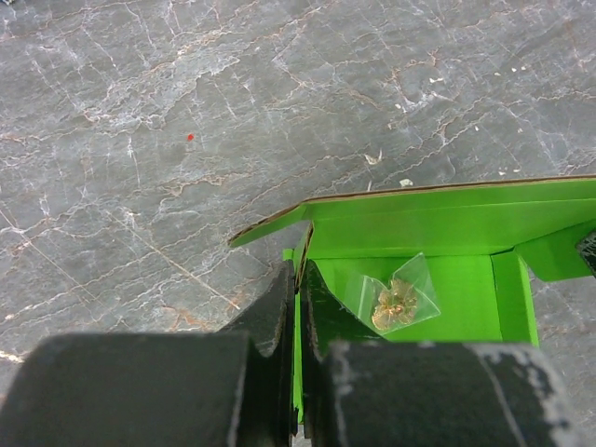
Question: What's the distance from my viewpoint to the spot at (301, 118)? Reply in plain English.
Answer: Maybe 224mm.

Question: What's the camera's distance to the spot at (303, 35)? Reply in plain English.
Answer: The camera is 237mm from the spot at (303, 35).

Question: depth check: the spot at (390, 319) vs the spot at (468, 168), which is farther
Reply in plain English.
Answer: The spot at (468, 168) is further.

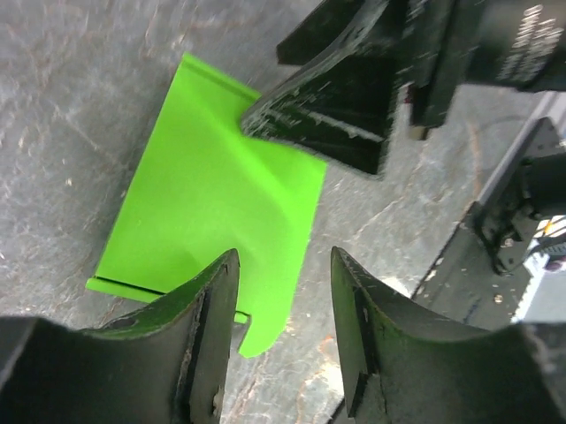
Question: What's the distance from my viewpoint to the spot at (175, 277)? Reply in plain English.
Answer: Maybe 171mm.

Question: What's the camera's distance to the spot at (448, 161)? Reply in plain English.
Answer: The camera is 321mm from the spot at (448, 161).

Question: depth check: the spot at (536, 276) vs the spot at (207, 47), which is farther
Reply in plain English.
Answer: The spot at (536, 276) is further.

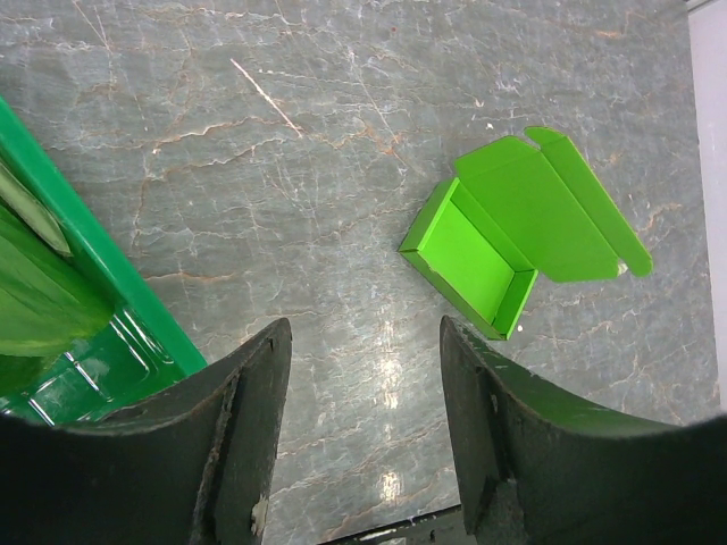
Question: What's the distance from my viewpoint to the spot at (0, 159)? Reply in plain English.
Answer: Maybe 189mm.

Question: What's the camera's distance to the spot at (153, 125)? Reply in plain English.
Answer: The camera is 273mm from the spot at (153, 125).

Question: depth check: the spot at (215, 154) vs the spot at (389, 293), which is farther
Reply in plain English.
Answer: The spot at (389, 293) is further.

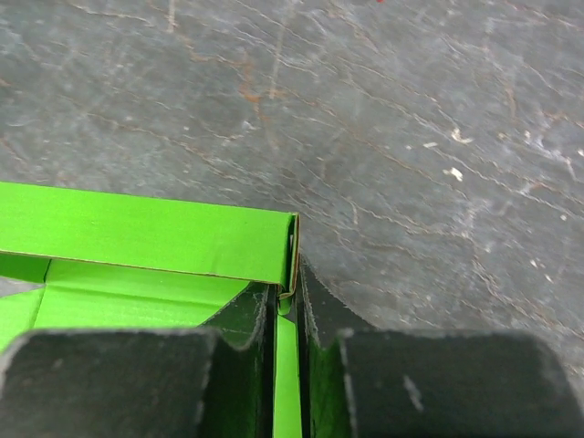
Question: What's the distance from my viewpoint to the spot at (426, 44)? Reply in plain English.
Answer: Maybe 230mm.

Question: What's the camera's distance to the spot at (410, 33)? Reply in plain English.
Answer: The camera is 233mm from the spot at (410, 33).

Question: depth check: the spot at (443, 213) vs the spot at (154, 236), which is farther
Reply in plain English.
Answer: The spot at (443, 213) is further.

